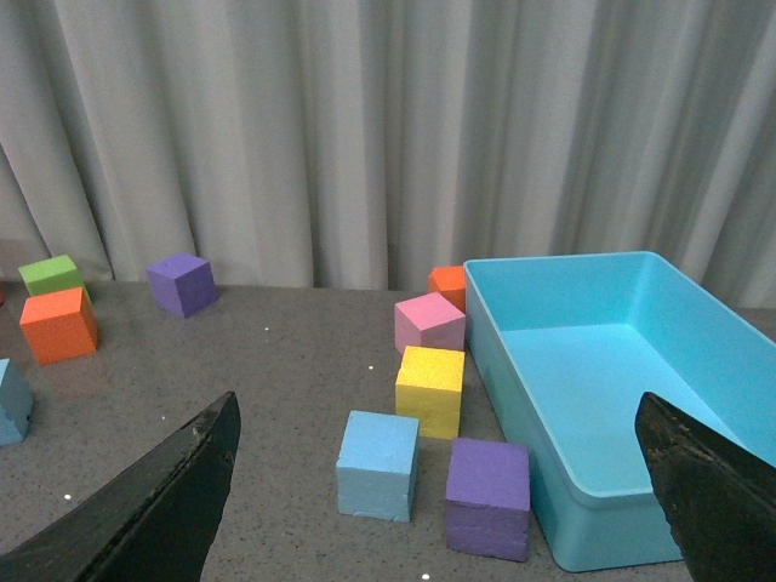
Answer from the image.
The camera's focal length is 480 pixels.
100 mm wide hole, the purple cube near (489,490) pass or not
Yes.
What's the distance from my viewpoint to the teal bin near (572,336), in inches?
23.8 in.
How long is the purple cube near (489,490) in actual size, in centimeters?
8.2 cm.
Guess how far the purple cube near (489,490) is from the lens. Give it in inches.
13.6 in.
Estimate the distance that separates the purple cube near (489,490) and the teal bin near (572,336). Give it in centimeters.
31.7 cm.
